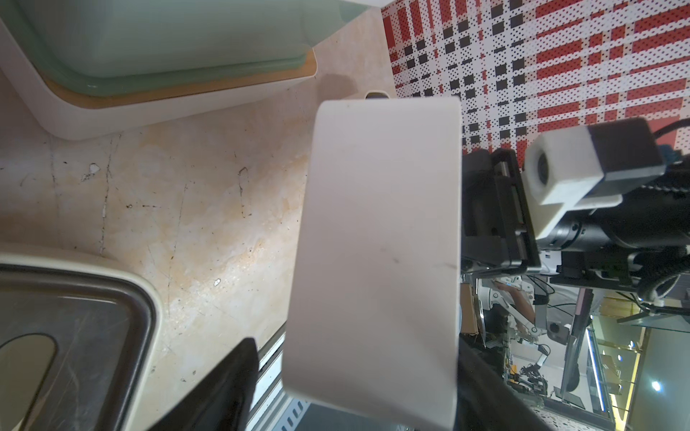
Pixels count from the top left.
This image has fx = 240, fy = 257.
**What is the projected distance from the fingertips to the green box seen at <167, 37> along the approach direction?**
Close to 2.9 inches.

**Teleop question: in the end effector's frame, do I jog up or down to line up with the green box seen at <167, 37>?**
The gripper should go up.

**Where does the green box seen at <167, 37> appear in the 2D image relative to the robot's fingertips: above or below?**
The green box seen at <167, 37> appears above the robot's fingertips in the 2D image.

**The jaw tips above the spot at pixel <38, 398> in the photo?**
Yes.

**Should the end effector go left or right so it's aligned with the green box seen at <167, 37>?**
It's left for the green box seen at <167, 37>.

